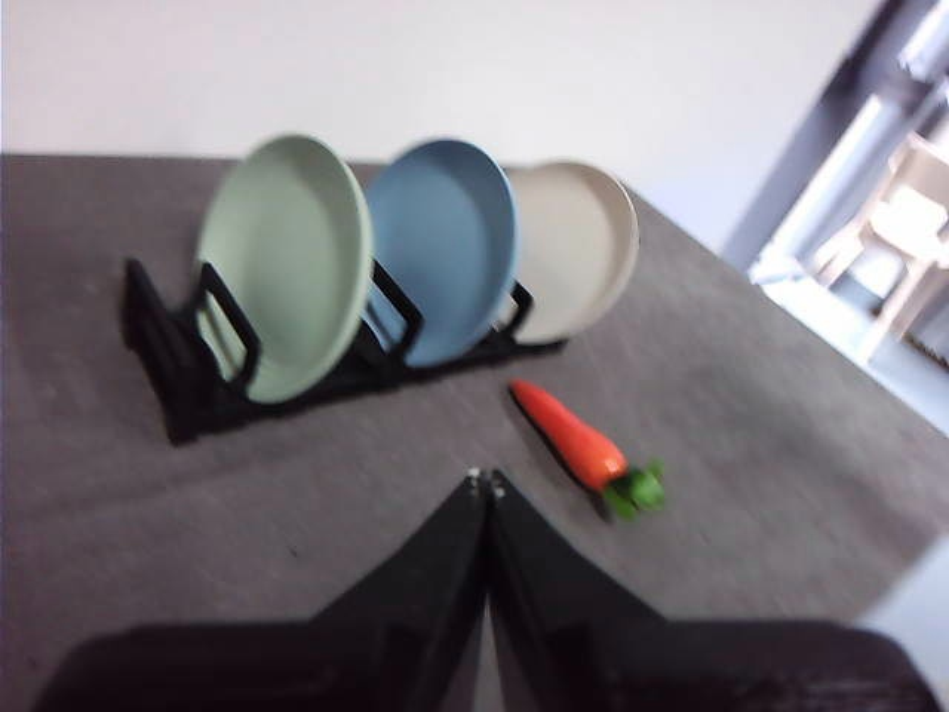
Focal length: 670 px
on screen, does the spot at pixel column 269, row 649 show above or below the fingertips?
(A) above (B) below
B
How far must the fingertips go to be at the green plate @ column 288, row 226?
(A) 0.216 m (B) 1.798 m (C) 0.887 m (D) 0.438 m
D
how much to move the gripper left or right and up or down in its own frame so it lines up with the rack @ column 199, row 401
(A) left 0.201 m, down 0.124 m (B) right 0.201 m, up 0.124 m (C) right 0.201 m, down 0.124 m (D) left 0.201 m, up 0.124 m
A
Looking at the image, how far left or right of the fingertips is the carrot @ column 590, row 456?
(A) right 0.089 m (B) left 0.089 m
A
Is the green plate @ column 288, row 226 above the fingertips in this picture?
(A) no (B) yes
B
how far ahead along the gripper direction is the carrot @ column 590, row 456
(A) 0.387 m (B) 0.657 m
A
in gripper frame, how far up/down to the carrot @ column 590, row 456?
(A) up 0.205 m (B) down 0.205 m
B
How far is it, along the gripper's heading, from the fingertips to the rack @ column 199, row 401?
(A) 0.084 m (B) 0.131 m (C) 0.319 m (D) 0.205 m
C
